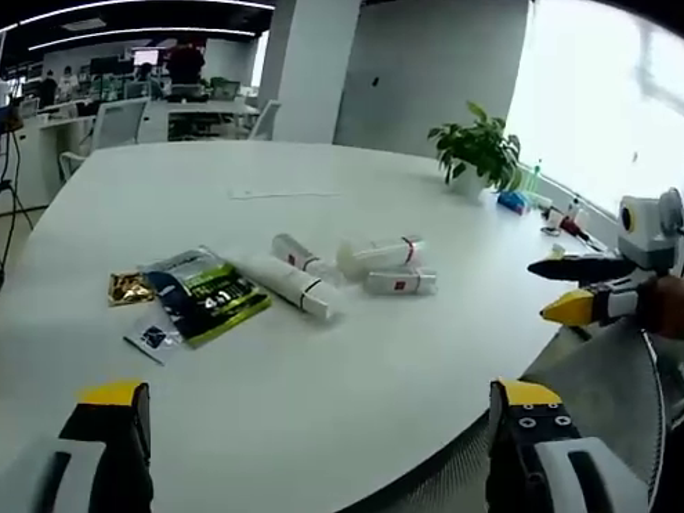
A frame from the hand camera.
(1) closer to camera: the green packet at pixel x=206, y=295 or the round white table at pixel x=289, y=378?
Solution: round white table
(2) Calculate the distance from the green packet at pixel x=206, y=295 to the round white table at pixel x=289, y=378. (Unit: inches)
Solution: 5.8
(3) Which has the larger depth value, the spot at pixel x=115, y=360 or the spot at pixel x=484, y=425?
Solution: spot at pixel x=484, y=425
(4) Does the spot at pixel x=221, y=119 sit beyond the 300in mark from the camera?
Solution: No
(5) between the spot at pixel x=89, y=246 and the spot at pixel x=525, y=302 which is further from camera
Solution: spot at pixel x=525, y=302
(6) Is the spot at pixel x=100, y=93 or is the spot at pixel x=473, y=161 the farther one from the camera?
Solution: spot at pixel x=100, y=93
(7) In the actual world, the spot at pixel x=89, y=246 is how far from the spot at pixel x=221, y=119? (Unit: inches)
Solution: 136.3
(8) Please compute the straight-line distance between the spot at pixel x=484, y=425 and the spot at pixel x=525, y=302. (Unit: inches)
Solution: 12.2
